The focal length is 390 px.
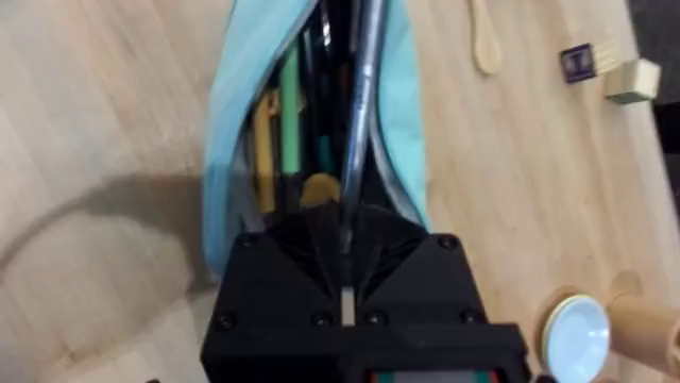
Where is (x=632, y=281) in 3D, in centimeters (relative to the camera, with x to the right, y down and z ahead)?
(29.4, 9.8, 39.7)

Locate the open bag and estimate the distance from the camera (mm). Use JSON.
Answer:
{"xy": [228, 139], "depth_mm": 171}

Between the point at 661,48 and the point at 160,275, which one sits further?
the point at 661,48

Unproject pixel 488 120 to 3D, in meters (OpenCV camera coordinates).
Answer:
(0.118, -0.054, 0.319)

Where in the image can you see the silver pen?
[361,97]

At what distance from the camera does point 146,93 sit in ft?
0.736

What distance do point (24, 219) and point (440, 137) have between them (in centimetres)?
26.7

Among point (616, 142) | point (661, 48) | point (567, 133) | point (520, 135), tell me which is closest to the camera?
point (520, 135)

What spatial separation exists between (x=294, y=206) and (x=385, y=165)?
6.4 cm

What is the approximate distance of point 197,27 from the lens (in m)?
0.233

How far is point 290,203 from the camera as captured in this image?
228 mm

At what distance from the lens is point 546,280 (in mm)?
350

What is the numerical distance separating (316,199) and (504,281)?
19.6 centimetres

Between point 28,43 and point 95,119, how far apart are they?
0.048 meters

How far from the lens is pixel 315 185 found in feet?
0.762

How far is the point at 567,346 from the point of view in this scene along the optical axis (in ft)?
1.145

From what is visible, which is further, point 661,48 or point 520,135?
point 661,48

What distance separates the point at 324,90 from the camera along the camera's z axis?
0.738ft

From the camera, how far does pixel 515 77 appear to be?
328mm
